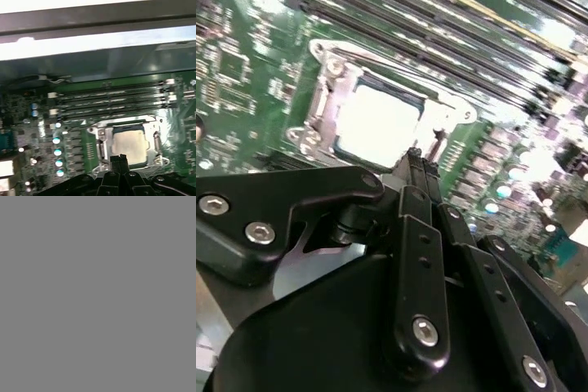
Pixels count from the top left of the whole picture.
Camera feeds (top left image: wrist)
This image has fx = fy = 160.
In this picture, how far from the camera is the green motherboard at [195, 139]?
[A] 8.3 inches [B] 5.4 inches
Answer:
[A] 8.3 inches
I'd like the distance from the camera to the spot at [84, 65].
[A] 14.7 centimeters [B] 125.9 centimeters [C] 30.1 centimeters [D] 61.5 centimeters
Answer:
[A] 14.7 centimeters
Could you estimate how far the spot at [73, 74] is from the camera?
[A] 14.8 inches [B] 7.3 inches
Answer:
[B] 7.3 inches
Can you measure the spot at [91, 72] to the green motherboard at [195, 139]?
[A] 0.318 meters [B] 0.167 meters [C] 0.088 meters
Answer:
[B] 0.167 meters
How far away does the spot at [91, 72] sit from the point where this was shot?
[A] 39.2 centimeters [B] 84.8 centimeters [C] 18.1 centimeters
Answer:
[C] 18.1 centimeters
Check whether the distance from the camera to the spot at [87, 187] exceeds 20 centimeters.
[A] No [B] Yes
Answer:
[A] No
